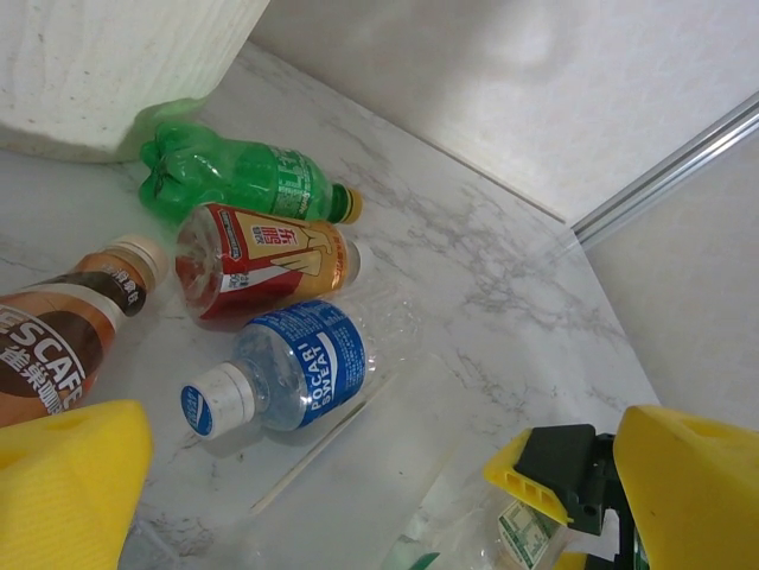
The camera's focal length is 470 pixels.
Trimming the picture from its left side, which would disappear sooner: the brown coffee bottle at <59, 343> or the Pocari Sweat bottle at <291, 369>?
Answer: the brown coffee bottle
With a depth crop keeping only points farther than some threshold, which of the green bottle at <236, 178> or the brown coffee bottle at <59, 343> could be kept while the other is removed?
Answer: the green bottle
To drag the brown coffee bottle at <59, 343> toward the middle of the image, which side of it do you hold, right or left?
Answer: right
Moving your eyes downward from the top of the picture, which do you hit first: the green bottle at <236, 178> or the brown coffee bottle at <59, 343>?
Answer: the green bottle
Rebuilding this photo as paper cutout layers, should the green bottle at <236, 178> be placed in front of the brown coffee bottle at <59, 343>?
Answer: no
